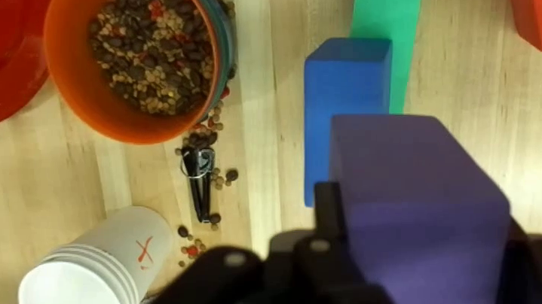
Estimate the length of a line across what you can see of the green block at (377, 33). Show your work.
Actual size ≈ 3.6 cm
Opposite edges: (351, 30), (415, 38)
Size in the image = √((415 - 351)² + (38 - 30)²) = 64 px
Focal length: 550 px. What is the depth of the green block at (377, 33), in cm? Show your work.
Depth = focal length · actual size / size in the image = 550 · 3.6 / 64 = 30.9 cm
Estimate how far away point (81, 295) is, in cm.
38.2
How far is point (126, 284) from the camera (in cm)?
38.9
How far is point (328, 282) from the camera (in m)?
0.108
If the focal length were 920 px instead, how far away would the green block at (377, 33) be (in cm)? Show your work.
Depth = focal length · actual size / size in the image = 920 · 3.6 / 64 = 51.8 cm
